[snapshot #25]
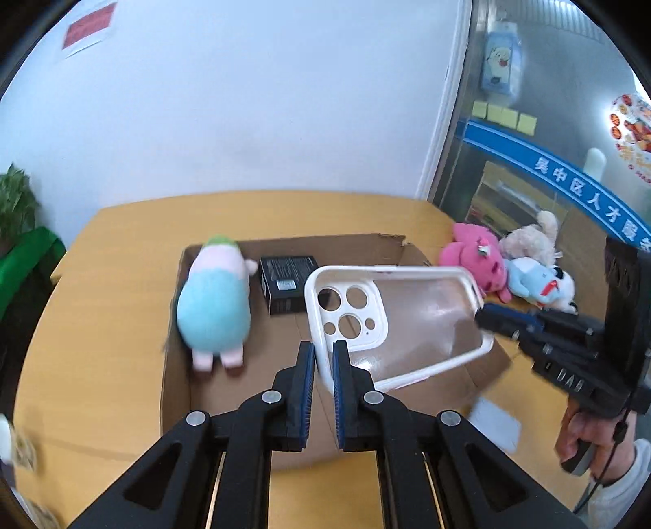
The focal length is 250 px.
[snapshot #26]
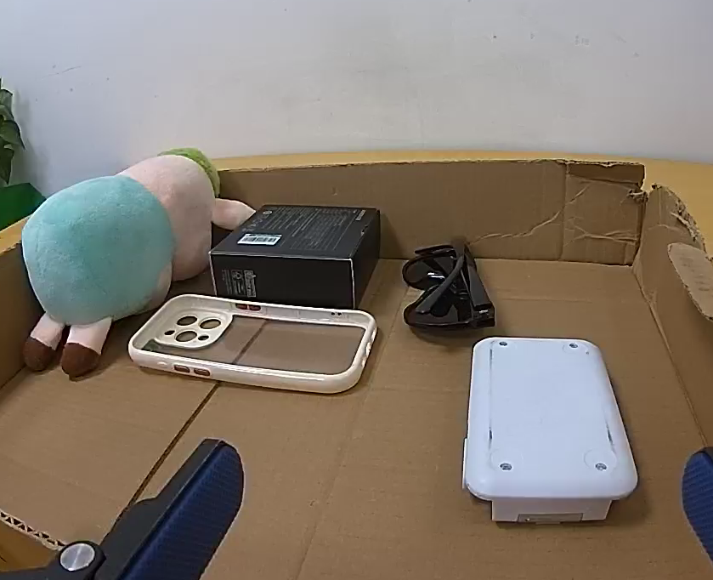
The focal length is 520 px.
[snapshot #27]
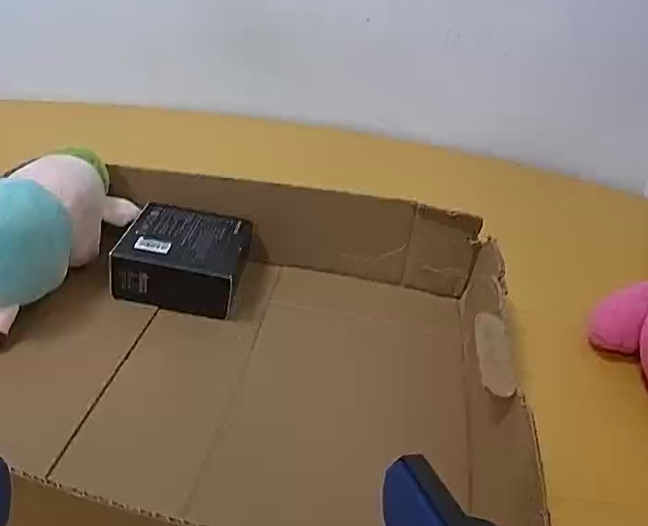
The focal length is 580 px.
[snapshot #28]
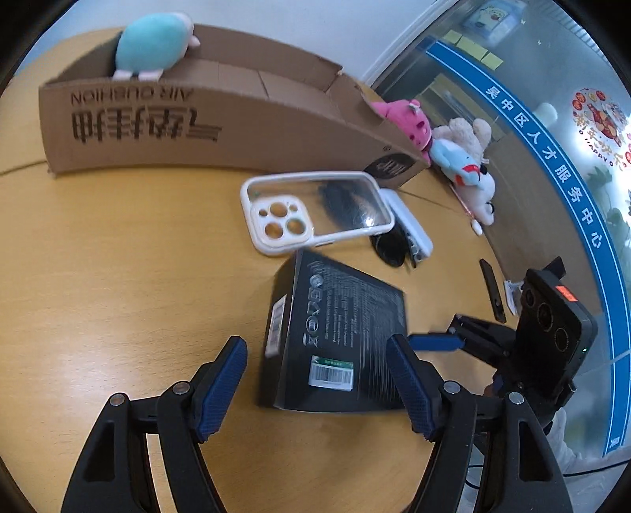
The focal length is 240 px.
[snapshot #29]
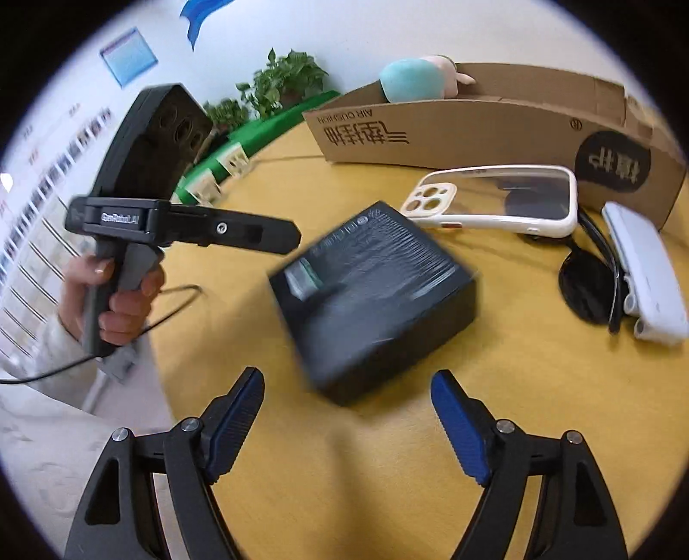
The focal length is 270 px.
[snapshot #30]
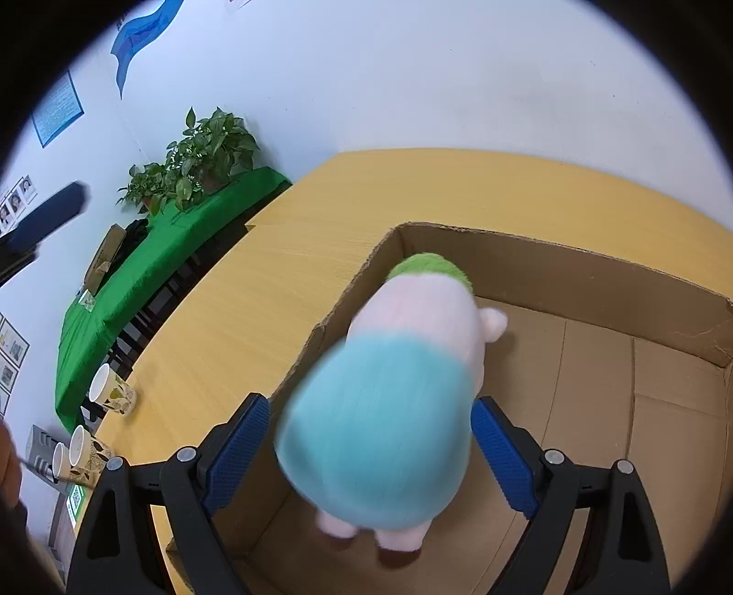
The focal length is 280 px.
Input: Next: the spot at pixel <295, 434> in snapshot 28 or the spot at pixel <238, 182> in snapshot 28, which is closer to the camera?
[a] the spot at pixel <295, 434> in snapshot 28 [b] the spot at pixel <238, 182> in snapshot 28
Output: [a] the spot at pixel <295, 434> in snapshot 28
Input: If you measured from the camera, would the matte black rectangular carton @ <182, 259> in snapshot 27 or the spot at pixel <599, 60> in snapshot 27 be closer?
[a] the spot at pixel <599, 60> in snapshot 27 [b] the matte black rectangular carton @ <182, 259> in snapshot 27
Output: [b] the matte black rectangular carton @ <182, 259> in snapshot 27
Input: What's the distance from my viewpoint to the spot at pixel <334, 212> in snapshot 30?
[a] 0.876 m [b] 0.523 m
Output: [b] 0.523 m
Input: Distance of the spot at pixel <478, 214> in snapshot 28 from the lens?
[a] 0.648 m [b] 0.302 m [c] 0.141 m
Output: [a] 0.648 m
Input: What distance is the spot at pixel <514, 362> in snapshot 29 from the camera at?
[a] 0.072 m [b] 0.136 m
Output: [b] 0.136 m
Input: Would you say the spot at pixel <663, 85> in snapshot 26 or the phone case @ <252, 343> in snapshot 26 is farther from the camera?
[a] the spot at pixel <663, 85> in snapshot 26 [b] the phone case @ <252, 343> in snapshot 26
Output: [a] the spot at pixel <663, 85> in snapshot 26
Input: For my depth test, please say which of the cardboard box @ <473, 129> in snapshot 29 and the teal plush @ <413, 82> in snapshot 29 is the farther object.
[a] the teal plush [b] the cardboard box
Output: [a] the teal plush
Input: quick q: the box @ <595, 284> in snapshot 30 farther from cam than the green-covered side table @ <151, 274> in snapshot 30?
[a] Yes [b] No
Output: [b] No
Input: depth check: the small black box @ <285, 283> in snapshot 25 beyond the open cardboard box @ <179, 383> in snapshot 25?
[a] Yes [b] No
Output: [a] Yes
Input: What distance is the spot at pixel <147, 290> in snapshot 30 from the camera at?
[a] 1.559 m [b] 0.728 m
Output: [b] 0.728 m
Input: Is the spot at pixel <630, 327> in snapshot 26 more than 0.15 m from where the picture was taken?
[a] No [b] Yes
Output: [b] Yes
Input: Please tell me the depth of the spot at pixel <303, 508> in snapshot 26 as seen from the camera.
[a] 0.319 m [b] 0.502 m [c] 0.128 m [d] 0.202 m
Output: [d] 0.202 m
